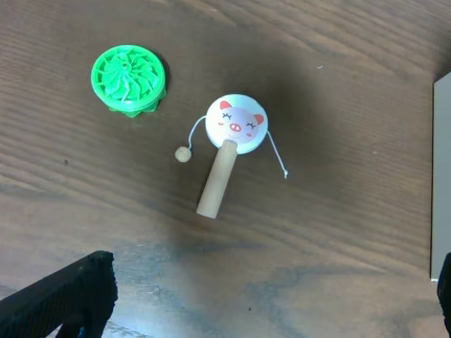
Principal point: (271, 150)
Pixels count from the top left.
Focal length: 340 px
Find the pig-faced rattle drum in the camera frame (x forward, y left, z up) and report its coordinates in cm.
Answer: (27.2, 2.9, 2.5)
Hey, could you tell me where the green round toy sits relative to the gripper camera? Give me x, y, z in cm, with the axes defined as x forward, y left, z up.
Answer: (24.7, 10.6, 5.7)
